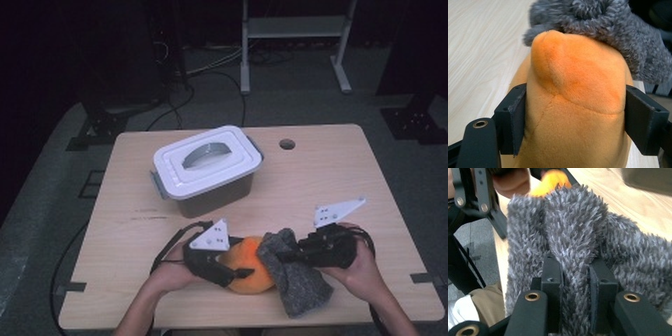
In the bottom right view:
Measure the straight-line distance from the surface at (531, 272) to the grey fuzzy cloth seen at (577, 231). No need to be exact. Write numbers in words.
Thirty-two millimetres.
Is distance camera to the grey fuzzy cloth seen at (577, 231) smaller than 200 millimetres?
Yes.
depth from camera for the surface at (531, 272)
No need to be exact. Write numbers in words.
Ninety-five millimetres.
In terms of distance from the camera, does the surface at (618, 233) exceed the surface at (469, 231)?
No.
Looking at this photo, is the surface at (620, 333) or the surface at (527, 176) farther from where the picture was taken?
The surface at (527, 176).
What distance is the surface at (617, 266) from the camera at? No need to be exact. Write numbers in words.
Ninety-five millimetres.
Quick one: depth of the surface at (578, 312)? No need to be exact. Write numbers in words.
Eighty-three millimetres.
